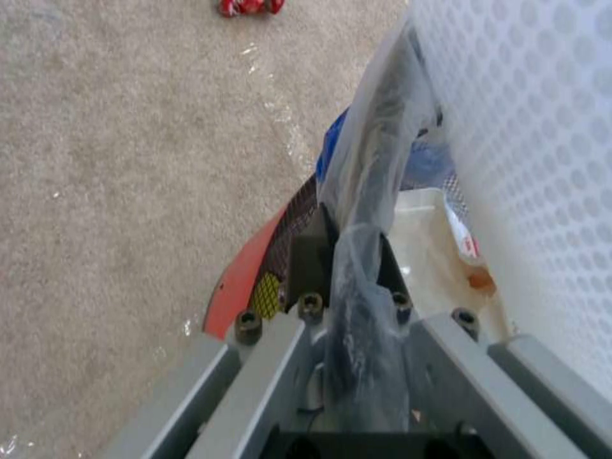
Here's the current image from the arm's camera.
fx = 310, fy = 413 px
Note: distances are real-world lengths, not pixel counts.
The distance from the spot at pixel (57, 243) to the spot at pixel (525, 358) is 41.0 centimetres.
The distance from the spot at pixel (328, 109) to the spot at pixel (314, 136) is 6.6 centimetres.
The distance from the spot at pixel (340, 90) to the spot at pixel (236, 93) is 21.7 centimetres.
In this image, the depth of the spot at pixel (340, 90) is roughly 61.7 centimetres.
The additional distance from the camera to the spot at pixel (314, 136), beyond the spot at pixel (57, 243), is 21.4 centimetres.
The camera is separated from the spot at pixel (525, 358) by 7.8 centimetres.
The image puts the spot at pixel (328, 109) at a depth of 58.4 centimetres.
